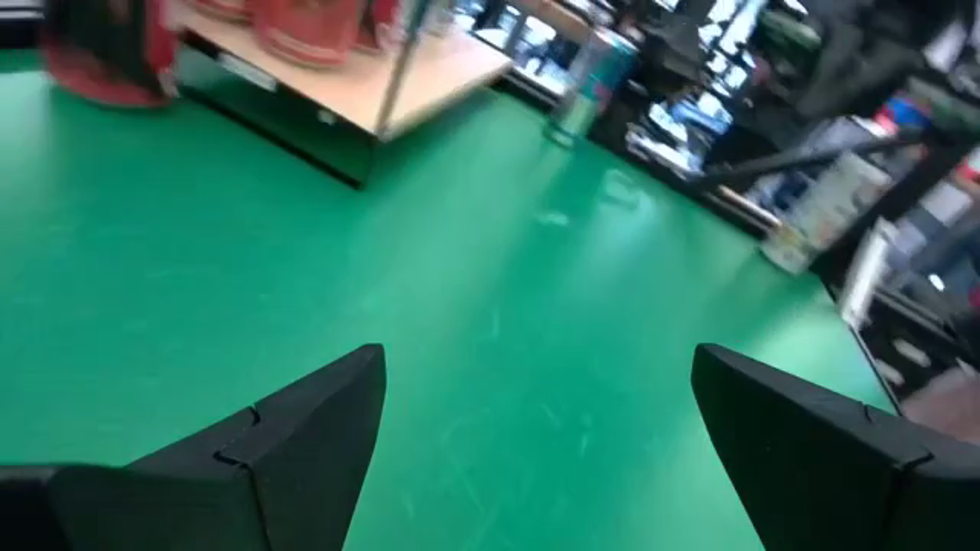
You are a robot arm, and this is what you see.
Determine if the end effector, advanced 13 centimeters along its pointing direction, would still be short of the red can at (303, 28). Yes
how much do we shift the wrist sideways to center the fingers on the red can at (303, 28)
I need it in cm. Number only. Use signs: + is right. -14.0
camera view, up or down, to get the fingers pointed at the red can at (303, 28) up
